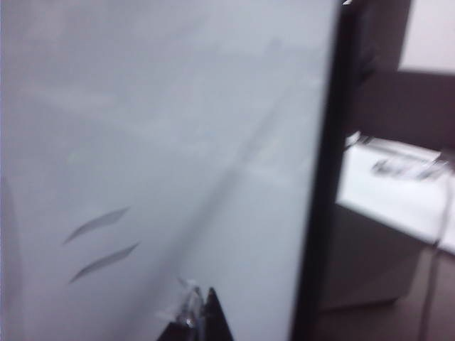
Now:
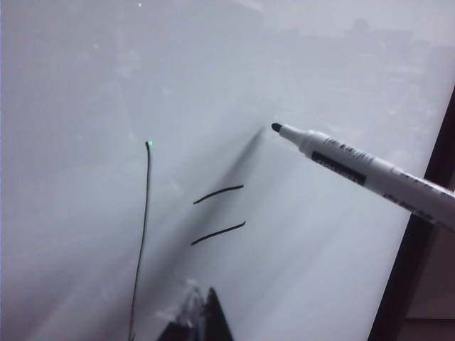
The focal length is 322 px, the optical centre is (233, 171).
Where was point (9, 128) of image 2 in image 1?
out of view
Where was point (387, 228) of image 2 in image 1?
[285, 236]
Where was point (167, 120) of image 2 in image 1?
[27, 161]
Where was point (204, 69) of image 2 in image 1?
[64, 109]
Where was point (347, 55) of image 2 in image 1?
[219, 87]
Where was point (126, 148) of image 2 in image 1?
out of view
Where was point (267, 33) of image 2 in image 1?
[131, 72]
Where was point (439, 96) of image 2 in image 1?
[314, 116]
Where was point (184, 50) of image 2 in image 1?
[38, 93]
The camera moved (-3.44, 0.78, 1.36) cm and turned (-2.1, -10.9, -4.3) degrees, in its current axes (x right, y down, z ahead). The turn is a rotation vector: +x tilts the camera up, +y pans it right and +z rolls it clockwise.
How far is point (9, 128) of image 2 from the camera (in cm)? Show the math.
Same point in image 1: out of view, so can't triangulate
Depth by eye ~ 12.4 cm
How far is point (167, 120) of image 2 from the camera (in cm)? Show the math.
Same point in image 1: (27, 161)
Lens distortion: small
Without the rotation = (27, 161) rotated by (2.1, 10.9, 4.3) degrees = (106, 139)
Parallax in x = 106 - 167 = -61 px
Pixels from centre = 106 - 233 = -127 px
Depth = (focal length * move right - pixels from centre * move ahead) / parallax = (322 * (-3.44) - (-127) * 1.36) / (-61) = (-1107.68 - (-172.72)) / (-61) = -934.96 / (-61) = 15.3 cm
